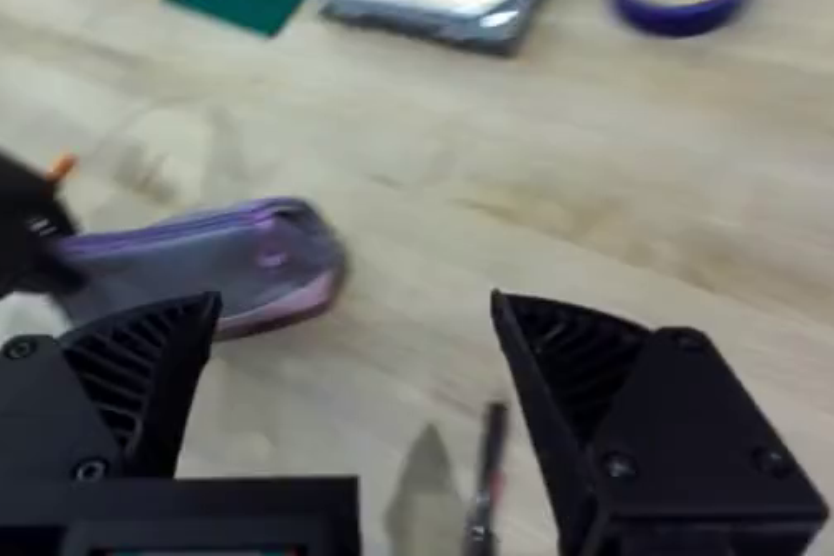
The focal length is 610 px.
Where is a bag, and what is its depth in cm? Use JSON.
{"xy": [254, 250], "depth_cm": 39.8}
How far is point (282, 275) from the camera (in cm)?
41.8
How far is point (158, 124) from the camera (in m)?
0.58
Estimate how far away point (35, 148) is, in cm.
61.9
